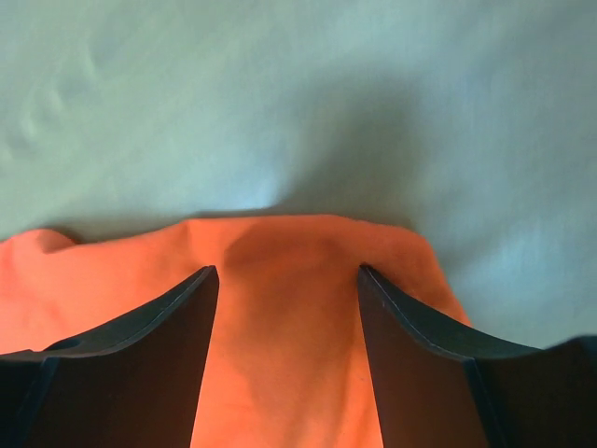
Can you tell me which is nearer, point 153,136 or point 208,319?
point 208,319

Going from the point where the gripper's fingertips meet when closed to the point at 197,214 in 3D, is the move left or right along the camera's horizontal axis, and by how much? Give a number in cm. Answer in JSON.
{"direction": "left", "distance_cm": 3.9}

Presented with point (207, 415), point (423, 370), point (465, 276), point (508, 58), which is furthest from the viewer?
point (207, 415)

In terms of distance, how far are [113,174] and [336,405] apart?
14.3cm

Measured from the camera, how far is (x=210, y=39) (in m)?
0.140

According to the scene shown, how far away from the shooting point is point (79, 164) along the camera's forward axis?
16.7cm

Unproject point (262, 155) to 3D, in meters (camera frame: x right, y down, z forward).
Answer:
(-0.015, -0.028, 0.147)

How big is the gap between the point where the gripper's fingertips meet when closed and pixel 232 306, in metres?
0.031

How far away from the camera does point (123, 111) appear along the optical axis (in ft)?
0.509

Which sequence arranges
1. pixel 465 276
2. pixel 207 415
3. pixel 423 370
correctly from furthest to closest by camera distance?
pixel 207 415 → pixel 465 276 → pixel 423 370

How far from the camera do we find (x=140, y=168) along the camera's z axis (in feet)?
0.526

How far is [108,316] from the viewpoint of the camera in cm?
17.3

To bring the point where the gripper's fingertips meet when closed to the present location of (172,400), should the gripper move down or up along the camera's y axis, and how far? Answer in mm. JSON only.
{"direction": "down", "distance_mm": 27}

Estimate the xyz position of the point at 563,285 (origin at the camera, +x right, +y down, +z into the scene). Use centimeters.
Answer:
(9.8, 2.2, 13.5)

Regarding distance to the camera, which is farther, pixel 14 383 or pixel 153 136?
pixel 153 136

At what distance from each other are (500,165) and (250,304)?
11.2 cm

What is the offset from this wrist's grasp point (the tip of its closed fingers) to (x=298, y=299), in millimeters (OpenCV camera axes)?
(5, 11, 5)

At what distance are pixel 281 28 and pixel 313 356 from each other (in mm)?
131

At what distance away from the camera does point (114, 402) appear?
6.8cm

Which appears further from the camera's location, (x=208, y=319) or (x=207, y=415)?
(x=207, y=415)

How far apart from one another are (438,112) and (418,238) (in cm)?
4.6

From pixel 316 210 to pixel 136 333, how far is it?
0.278 feet

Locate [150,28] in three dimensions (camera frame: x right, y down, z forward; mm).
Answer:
(-60, -78, 144)

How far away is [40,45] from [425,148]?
167 mm

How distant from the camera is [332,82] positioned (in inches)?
5.30

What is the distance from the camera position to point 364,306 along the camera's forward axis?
0.440 feet

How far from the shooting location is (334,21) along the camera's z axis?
0.424 feet
